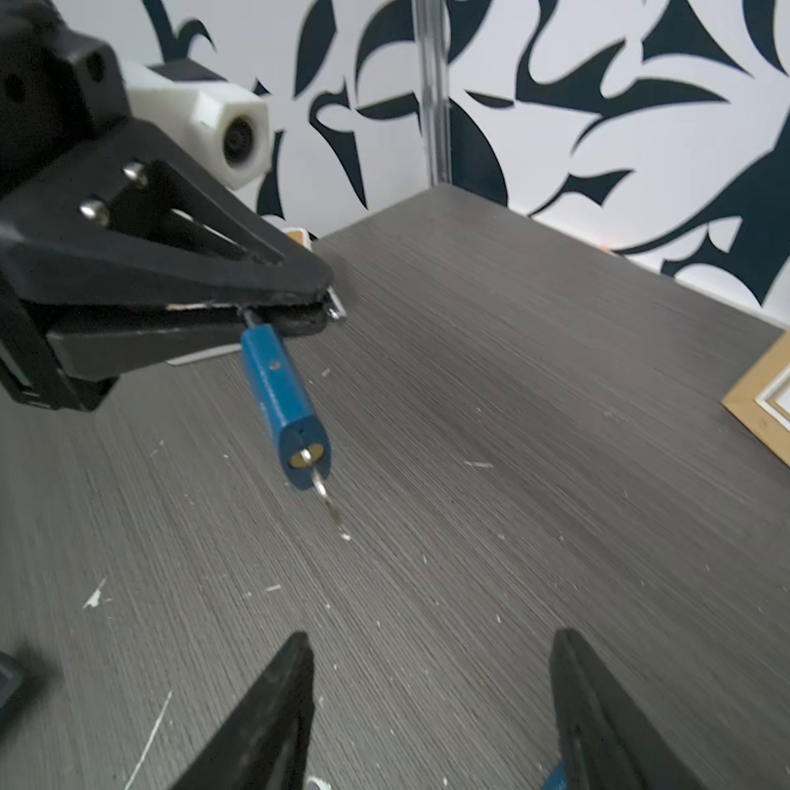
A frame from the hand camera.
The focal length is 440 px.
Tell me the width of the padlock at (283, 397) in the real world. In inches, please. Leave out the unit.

0.5

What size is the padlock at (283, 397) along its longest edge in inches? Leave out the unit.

1.9

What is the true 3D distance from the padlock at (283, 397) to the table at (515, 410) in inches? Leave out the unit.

11.9

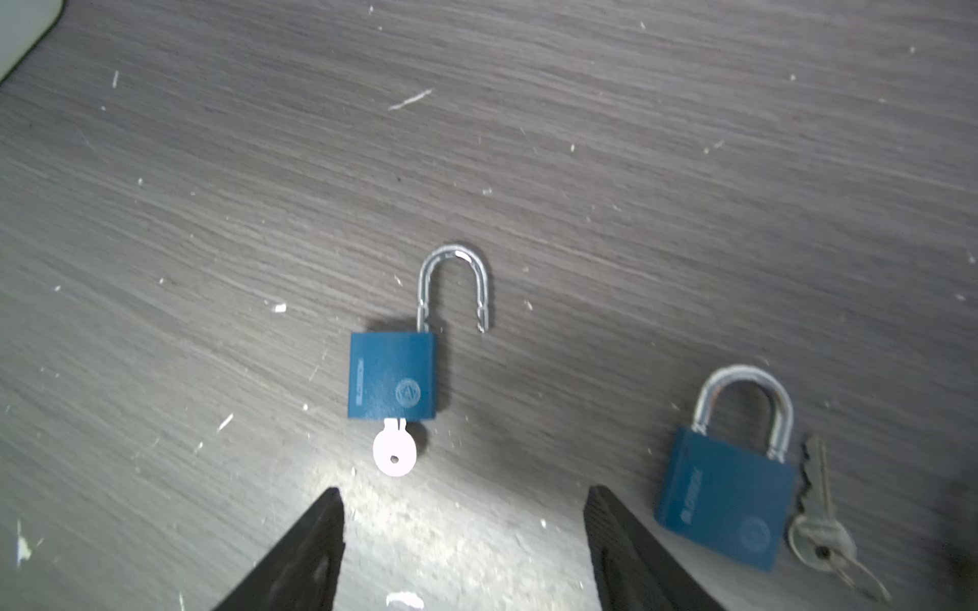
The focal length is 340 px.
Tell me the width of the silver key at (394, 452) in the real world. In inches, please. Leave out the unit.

0.8

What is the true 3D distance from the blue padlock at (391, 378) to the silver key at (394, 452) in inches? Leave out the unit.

1.2

